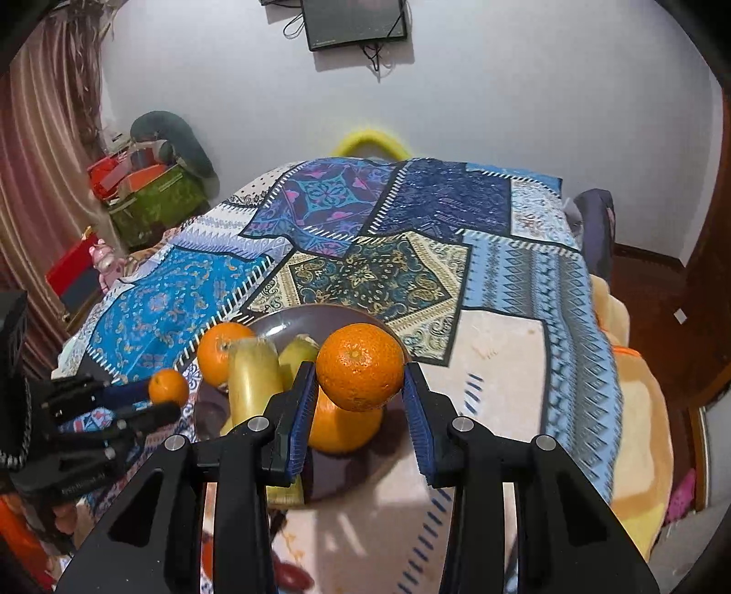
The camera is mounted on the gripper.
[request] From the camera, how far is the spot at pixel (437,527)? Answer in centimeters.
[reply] Around 14.2 centimetres.
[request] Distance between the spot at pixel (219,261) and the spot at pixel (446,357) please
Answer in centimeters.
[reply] approx 33.5 centimetres
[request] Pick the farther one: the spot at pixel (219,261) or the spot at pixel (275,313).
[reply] The spot at pixel (219,261) is further.
